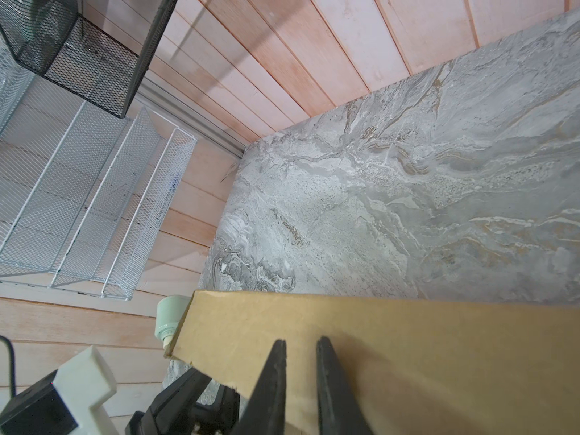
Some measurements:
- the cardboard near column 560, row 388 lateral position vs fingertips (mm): 55 right
